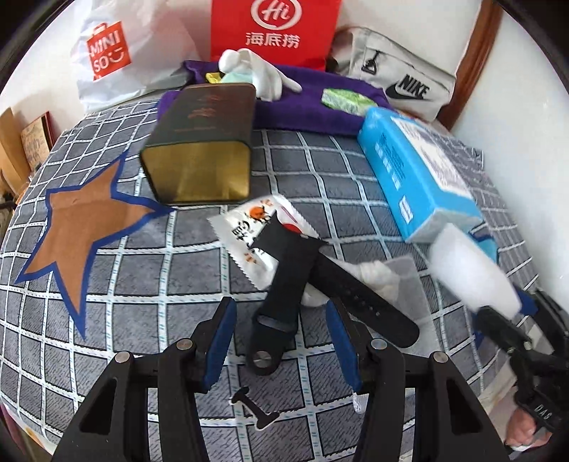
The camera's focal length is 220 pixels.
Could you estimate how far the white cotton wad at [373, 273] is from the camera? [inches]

approximately 5.2 inches

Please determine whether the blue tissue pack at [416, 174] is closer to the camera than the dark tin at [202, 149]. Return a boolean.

false

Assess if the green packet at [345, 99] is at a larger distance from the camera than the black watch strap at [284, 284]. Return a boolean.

true

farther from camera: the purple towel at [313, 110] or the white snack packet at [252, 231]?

the purple towel

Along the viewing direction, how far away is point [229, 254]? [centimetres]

approximately 14.8 centimetres

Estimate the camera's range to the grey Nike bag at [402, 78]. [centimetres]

approximately 30.6 centimetres

